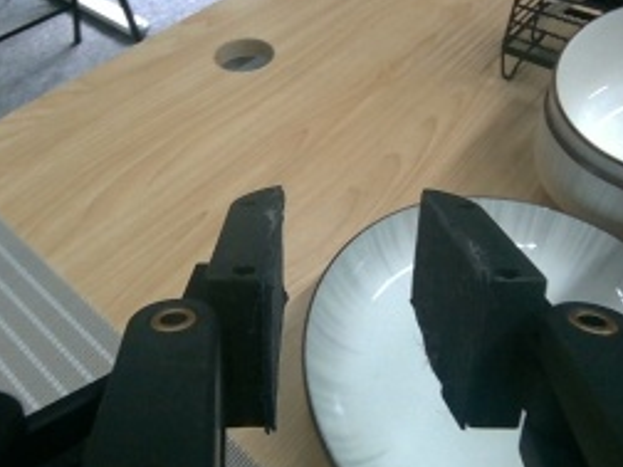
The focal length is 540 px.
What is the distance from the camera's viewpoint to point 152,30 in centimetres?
163.7

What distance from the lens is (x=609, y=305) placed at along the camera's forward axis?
263mm

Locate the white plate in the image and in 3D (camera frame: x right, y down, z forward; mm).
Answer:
[377,349], at (31, 55, 257)

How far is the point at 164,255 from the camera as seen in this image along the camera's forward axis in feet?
1.021

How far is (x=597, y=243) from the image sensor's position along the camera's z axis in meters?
0.268

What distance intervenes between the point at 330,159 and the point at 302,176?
0.024 metres

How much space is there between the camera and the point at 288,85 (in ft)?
1.354

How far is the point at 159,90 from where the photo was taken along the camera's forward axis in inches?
16.26

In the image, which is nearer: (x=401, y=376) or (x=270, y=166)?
(x=401, y=376)

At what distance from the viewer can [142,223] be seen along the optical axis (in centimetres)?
32.7

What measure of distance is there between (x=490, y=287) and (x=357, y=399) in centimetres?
17.3

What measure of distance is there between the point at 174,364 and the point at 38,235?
0.983ft

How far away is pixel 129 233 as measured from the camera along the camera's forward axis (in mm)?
322

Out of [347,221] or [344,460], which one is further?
[347,221]

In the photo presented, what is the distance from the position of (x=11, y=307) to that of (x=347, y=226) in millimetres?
194

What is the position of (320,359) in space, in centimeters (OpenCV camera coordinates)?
(0.4, 5.4, 23.1)

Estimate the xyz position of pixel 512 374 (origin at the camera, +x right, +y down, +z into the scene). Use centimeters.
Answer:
(2.9, 2.1, 7.9)

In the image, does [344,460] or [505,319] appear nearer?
[505,319]
